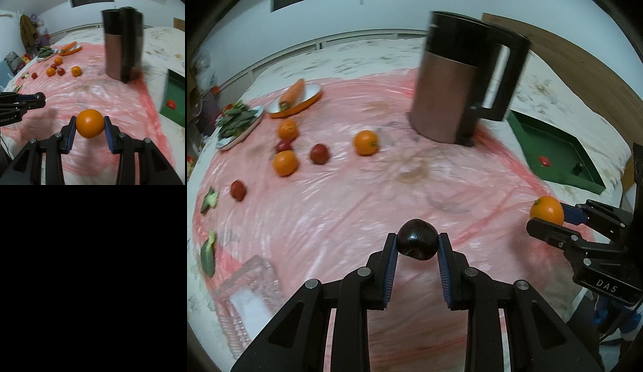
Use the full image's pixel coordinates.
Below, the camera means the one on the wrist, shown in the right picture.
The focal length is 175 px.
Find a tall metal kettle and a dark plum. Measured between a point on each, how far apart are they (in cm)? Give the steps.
Tall metal kettle: at (455, 83), depth ≈ 22.6 cm
Dark plum: at (417, 243), depth ≈ 10.6 cm
Gap in the image plane ≈ 20.9 cm
Depth gap = 22.6 − 10.6 = 12.0 cm
Total distance = √(gap in the image plane² + depth gap²) = √(20.9² + 12.0²) = 24.1 cm
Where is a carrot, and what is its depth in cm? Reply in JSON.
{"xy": [294, 95], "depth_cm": 31.5}
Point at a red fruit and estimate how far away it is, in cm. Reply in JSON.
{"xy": [544, 161], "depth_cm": 27.8}
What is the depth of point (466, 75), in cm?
21.1
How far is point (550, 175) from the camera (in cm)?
27.2
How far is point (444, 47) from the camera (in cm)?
18.6
